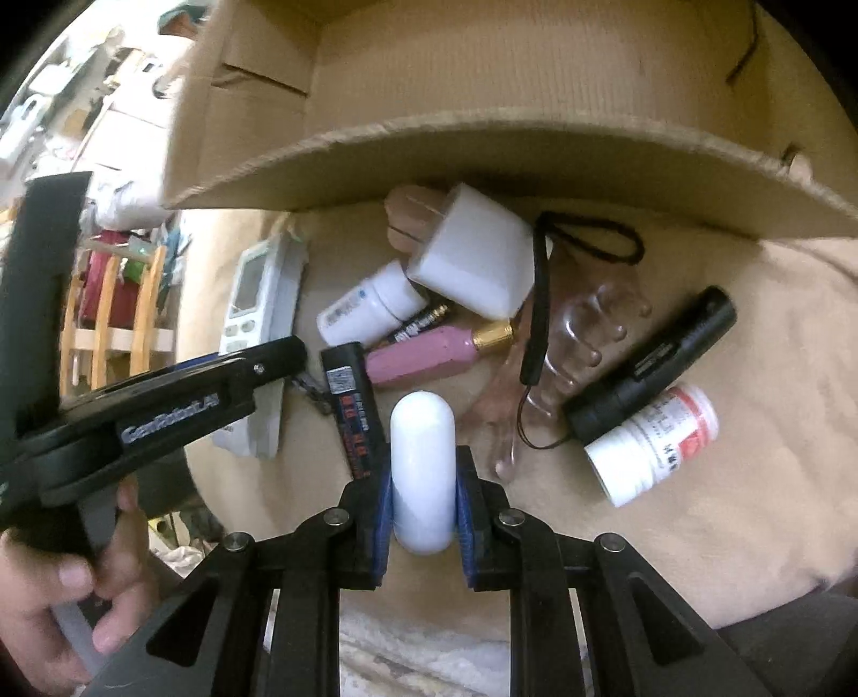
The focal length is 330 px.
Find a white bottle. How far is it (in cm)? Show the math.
Position in the image: (370, 305)
Edge pixels: (352, 288), (387, 335)
Apparent size = √((387 - 352)² + (335 - 288)²) = 59 px
Real size ≈ 2.6 cm
Distance = focal length × real size / apparent size = 330 × 2.6 / 59 = 14.5 cm
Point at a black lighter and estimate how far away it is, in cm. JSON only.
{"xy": [353, 407], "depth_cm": 13.8}
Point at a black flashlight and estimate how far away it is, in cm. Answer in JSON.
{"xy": [653, 362], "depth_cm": 9.9}
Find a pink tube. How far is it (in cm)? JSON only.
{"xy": [423, 356], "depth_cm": 13.3}
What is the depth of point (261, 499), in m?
0.190
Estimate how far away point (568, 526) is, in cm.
11.8
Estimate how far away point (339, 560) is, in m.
0.067
